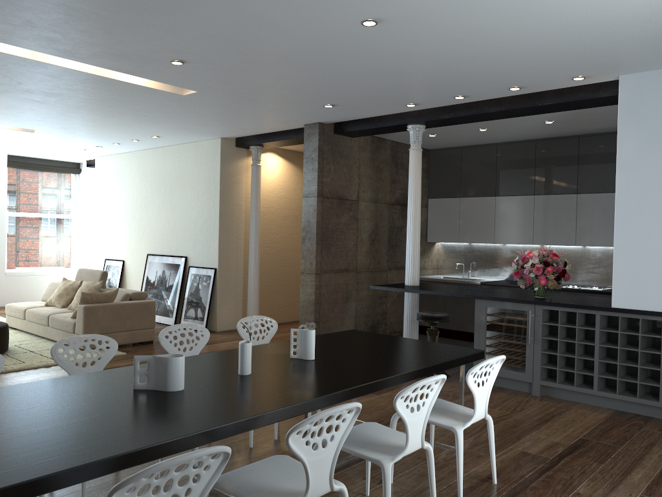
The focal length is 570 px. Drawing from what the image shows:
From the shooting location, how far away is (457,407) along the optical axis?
3633mm

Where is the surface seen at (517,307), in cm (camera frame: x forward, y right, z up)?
(574, 187, -59)

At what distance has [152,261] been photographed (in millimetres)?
10000

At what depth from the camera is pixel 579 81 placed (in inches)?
208

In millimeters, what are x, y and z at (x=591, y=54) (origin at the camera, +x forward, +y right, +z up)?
(4544, 2068, 1535)

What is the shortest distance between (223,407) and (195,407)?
121 millimetres

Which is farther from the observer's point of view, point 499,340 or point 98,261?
point 98,261

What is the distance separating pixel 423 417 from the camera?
2.89 metres

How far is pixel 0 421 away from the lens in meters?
2.28

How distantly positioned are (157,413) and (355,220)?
5.83 m

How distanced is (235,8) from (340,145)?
13.3 feet

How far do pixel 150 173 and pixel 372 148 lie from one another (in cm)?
418

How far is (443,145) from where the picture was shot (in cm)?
902

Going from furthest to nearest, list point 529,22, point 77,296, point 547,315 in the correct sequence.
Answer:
point 77,296, point 547,315, point 529,22

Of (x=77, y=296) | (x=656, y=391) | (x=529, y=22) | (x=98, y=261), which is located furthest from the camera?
(x=98, y=261)

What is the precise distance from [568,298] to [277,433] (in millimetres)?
3368

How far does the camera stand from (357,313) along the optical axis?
8166mm

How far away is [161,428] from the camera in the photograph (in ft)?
7.39

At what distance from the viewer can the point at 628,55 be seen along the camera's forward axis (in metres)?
4.54

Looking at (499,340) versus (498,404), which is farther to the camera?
(499,340)

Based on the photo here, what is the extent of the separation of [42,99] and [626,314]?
6.50 metres

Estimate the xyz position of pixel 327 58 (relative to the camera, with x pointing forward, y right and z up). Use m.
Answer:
(4.81, -0.03, 1.59)

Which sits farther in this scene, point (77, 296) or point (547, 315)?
point (77, 296)
